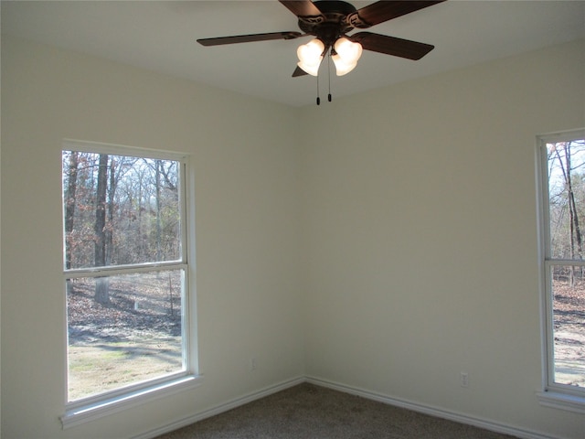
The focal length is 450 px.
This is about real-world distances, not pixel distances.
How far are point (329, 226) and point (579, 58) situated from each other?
2334 mm

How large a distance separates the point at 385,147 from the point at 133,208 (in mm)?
2133

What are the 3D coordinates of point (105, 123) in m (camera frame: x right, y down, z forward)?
(-1.30, -0.66, 3.11)

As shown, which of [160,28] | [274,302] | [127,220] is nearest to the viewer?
[160,28]

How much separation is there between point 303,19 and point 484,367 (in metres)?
2.76

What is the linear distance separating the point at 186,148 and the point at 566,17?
2699 millimetres

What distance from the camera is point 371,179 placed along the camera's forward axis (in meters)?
3.98

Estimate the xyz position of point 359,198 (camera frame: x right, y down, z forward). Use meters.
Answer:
(0.61, -0.19, 4.06)

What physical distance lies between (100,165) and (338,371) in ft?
9.06

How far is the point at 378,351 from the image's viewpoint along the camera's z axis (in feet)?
12.8

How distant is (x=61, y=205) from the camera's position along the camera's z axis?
2889mm

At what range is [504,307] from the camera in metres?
3.24

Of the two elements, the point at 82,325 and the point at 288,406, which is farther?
the point at 288,406

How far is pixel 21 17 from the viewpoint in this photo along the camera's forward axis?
8.14 ft

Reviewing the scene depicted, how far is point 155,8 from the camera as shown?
7.89ft

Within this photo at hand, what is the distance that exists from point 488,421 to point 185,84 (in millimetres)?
3455

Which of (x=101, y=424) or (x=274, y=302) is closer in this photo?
(x=101, y=424)

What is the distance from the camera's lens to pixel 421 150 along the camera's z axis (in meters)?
3.66

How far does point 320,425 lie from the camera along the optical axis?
3.43 metres

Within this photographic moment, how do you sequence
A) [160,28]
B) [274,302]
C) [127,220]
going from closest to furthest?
[160,28]
[127,220]
[274,302]

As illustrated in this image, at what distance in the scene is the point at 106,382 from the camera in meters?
3.12

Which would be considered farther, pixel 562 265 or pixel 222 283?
pixel 222 283

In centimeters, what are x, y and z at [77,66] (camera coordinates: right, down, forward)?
(-144, -102, 299)
